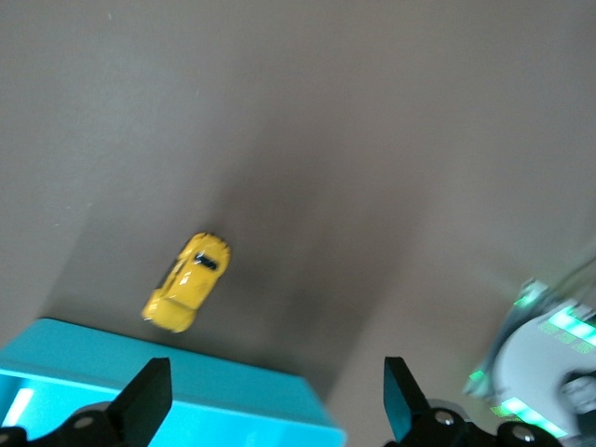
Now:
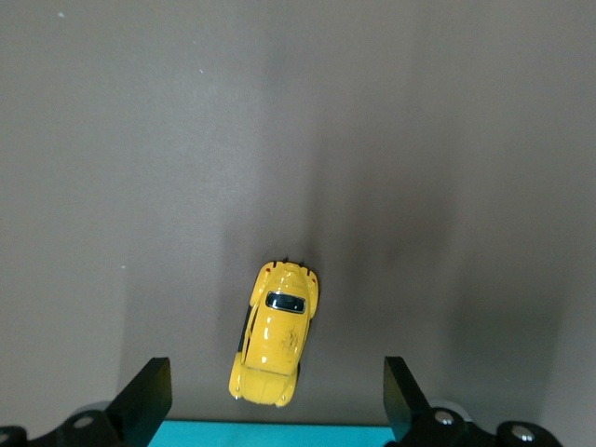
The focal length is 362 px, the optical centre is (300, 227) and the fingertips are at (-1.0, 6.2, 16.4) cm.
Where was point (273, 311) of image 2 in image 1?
[196, 266]
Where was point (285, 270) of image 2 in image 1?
[211, 240]
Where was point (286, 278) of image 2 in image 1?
[210, 246]
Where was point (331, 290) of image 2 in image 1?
[237, 261]
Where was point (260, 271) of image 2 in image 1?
[193, 237]
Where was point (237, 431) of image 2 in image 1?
[139, 343]
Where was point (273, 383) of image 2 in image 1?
[178, 314]
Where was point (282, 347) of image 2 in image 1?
[194, 291]
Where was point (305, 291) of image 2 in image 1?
[221, 258]
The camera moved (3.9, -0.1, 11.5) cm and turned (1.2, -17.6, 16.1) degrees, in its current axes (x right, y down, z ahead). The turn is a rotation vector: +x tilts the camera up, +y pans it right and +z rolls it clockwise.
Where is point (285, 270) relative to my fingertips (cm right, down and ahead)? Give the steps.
Match in image 1: (211, 240)
Lens distortion: small
With the camera's turn undone = (211, 240) rotated by (-1.2, 17.6, -16.1) degrees = (330, 255)
Disparity in x = 330 - 285 = 45 px
Pixels from centre = 330 - 300 = 30 px
Depth = (focal length * move right - pixels from centre * move ahead) / disparity = (362 * 3.9 - 30 * 11.5) / 45 = (1411.8 - 345) / 45 = 1066.8 / 45 = 23.7 cm
Right of the camera = (x - centre x) * depth / focal length = (285 - 300) * 23.7 / 362 = -1.0 cm
Down from the camera = (y - centre y) * depth / focal length = (270 - 227) * 23.7 / 362 = 2.8 cm
Offset = (right, down, depth) - fingertips = (-1.0, 2.8, 23.7) - (-1.0, 6.2, 16.4) = (0.0, -3.4, 7.3) cm
Would closing now pinch that exact spot? no
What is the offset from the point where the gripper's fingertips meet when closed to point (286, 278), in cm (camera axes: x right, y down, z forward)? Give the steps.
Match in image 1: (210, 246)
Lens distortion: small
With the camera's turn undone = (210, 246) rotated by (-1.2, 17.6, -16.1) degrees = (331, 261)
Disparity in x = 331 - 286 = 45 px
Pixels from centre = 331 - 300 = 31 px
Depth = (focal length * move right - pixels from centre * move ahead) / disparity = (362 * 3.9 - 31 * 11.5) / 45 = (1411.8 - 356.5) / 45 = 1055.3 / 45 = 23.5 cm
Right of the camera = (x - centre x) * depth / focal length = (286 - 300) * 23.5 / 362 = -0.9 cm
Down from the camera = (y - centre y) * depth / focal length = (278 - 227) * 23.5 / 362 = 3.3 cm
Offset = (right, down, depth) - fingertips = (-0.9, 3.3, 23.5) - (-1.0, 6.2, 16.4) = (0.1, -2.9, 7.1) cm
Would closing now pinch that exact spot? no
